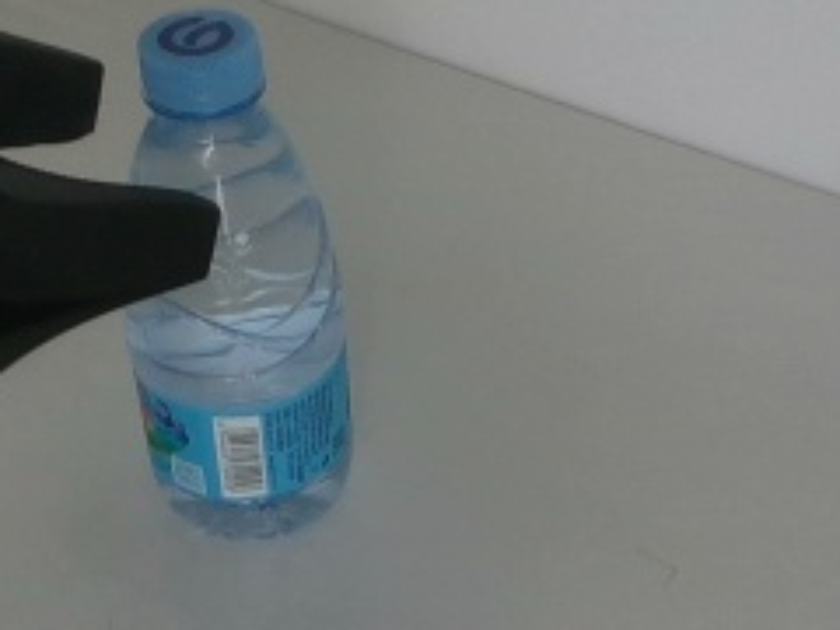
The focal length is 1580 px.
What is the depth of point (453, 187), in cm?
63.8
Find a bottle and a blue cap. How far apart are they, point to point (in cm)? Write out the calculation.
Bottle: at (236, 337), depth: about 43.9 cm
Blue cap: at (197, 47), depth: about 39.6 cm
Gap across the image: about 7.1 cm
Depth gap = 43.9 - 39.6 = 4.3 cm
Straight-line distance = sqrt(gap across the image^2 + depth gap^2) = sqrt(7.1^2 + 4.3^2) = 8.3 cm
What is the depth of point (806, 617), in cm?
46.5
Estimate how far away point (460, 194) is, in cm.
63.6
